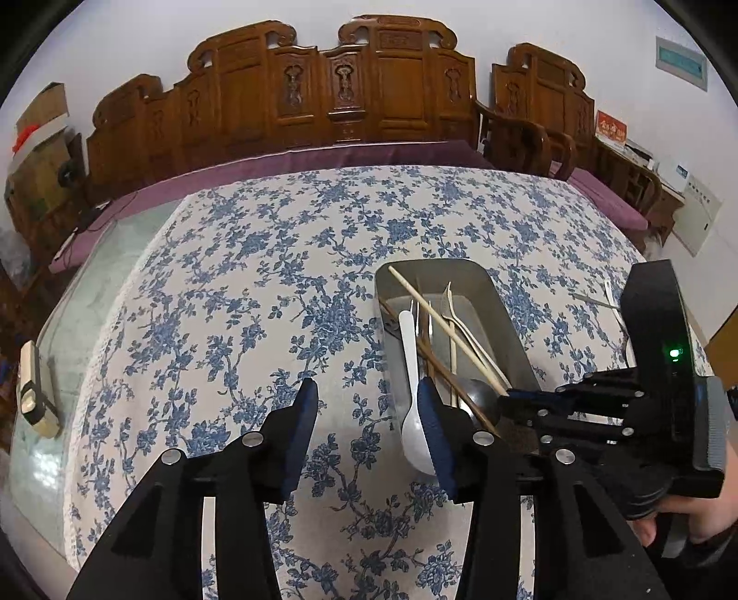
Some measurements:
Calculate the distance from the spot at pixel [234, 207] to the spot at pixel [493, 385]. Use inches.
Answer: About 21.2in.
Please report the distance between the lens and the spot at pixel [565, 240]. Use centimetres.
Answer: About 42.2cm.
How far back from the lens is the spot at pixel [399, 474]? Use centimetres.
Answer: About 20.6cm.
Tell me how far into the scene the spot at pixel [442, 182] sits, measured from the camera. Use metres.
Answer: About 0.541m.
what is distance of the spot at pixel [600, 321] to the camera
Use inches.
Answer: About 11.9in.
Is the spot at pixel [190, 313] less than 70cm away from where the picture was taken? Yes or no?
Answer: Yes.
